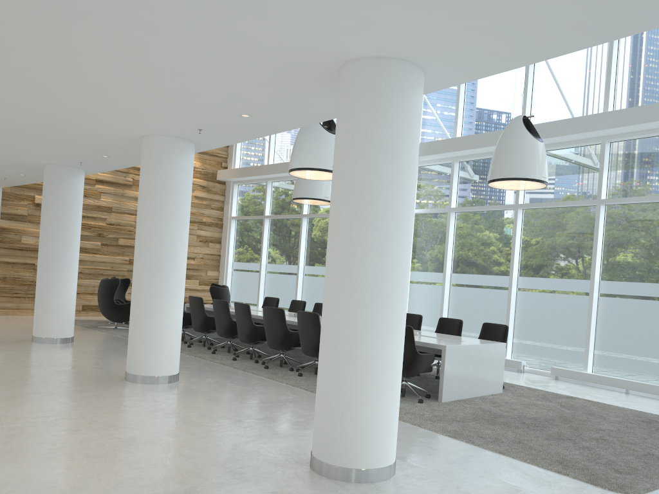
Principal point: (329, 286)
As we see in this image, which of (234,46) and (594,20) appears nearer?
(594,20)

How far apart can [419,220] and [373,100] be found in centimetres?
907

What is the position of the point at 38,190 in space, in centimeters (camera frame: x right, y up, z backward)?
(-731, 242, -1433)

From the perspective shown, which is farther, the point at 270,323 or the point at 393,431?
the point at 270,323

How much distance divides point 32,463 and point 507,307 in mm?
9036

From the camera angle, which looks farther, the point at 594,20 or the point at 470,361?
the point at 470,361

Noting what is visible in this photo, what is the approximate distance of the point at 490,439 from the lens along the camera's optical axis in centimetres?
564

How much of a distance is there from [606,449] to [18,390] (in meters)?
6.15

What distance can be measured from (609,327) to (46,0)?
938cm

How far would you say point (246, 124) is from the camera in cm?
628

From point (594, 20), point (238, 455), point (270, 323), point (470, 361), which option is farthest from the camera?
point (270, 323)

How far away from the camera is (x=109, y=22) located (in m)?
3.89

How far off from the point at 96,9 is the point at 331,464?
350 cm

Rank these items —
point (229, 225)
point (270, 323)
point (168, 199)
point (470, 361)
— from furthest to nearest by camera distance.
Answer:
1. point (229, 225)
2. point (270, 323)
3. point (470, 361)
4. point (168, 199)

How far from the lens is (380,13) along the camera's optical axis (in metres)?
3.47

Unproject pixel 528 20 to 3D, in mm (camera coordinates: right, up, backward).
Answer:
(1188, 1594, -3415)

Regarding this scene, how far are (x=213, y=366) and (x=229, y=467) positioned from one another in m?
4.58

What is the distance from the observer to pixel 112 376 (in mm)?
7414

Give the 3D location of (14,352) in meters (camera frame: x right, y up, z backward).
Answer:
(-4.82, -1.01, -8.74)

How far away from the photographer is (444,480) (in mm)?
4361

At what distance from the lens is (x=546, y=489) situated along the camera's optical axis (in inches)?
170

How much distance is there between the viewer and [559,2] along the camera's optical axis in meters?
3.19

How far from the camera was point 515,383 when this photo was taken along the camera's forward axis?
369 inches
